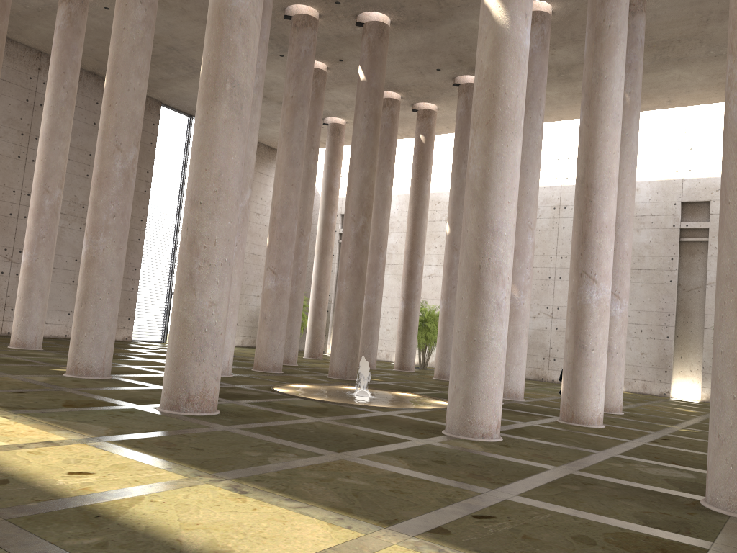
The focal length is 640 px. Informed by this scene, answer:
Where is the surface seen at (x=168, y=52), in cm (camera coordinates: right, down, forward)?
(-708, -792, 2263)

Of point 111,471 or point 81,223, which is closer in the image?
point 111,471

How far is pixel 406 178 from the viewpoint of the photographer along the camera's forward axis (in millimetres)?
31486

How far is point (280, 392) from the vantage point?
12627 mm

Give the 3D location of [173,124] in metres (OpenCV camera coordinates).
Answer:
(-8.73, -6.79, 28.61)

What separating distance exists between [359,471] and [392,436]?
2.40 m

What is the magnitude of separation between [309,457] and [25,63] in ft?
73.5

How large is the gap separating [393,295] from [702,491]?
24287 mm

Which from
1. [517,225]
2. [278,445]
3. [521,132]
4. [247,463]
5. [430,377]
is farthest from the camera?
[430,377]

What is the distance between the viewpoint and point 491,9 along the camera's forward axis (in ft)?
31.8

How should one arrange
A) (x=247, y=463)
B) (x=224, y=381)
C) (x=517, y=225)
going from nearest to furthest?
1. (x=247, y=463)
2. (x=224, y=381)
3. (x=517, y=225)

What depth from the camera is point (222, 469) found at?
5.87 metres

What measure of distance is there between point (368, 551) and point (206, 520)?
1.15 m

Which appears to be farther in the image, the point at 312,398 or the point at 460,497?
the point at 312,398

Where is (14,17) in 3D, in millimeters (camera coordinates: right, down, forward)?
(-11648, -8502, 20974)

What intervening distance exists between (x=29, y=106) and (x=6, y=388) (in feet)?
56.4

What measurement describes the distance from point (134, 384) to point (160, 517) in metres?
8.08

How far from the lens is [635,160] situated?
15654mm

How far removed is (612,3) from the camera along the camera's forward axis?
1265 cm

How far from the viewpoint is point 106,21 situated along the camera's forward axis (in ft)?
67.7

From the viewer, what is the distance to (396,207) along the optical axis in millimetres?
31616

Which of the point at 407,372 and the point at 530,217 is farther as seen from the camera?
the point at 407,372

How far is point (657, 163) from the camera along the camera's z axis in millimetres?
24815
